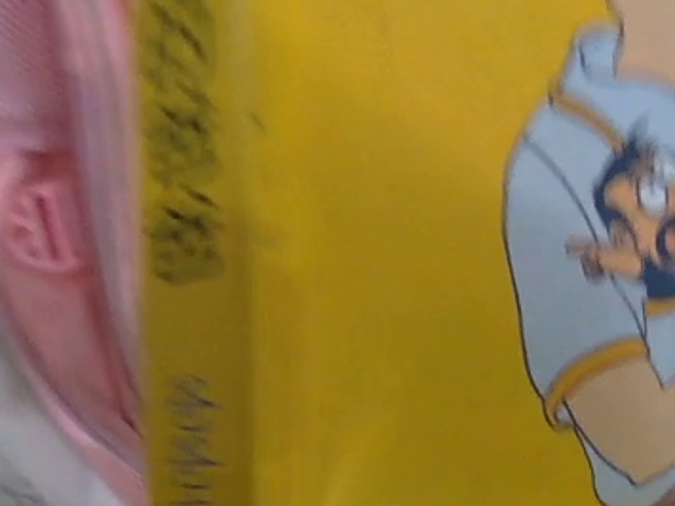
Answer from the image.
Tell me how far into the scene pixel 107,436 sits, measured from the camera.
~0.295 m.

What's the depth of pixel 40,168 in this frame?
~0.277 m.

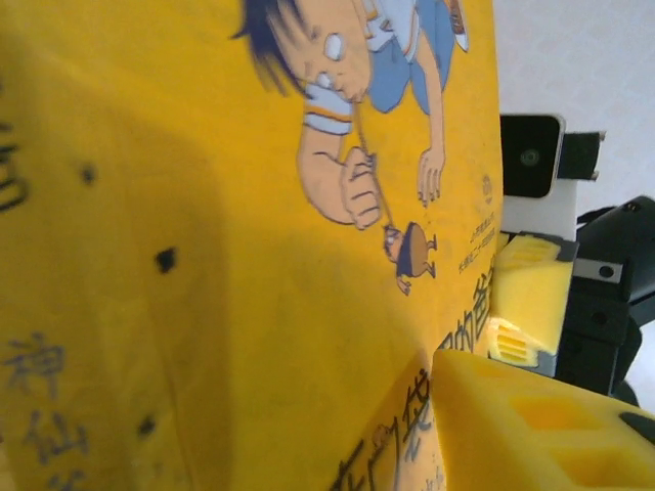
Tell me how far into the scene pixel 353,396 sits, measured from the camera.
~0.068 m.

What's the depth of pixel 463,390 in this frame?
~0.072 m.

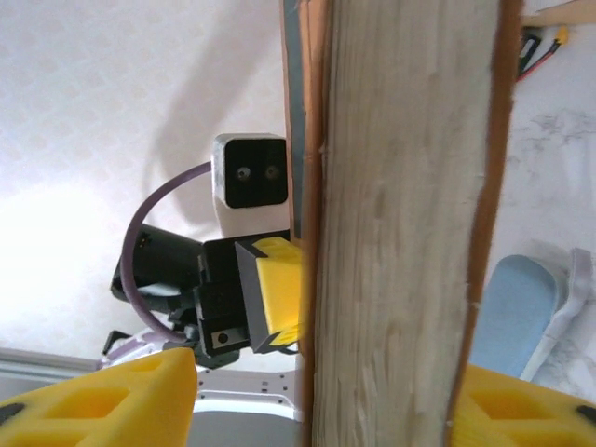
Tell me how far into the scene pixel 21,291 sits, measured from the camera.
~0.756 m.

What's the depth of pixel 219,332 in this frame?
~0.209 m.

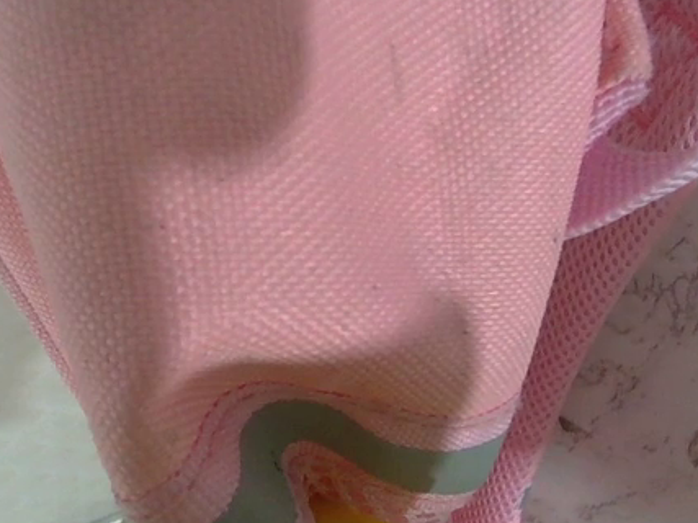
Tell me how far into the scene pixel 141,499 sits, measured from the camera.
~0.061 m.

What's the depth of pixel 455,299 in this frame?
~0.079 m.

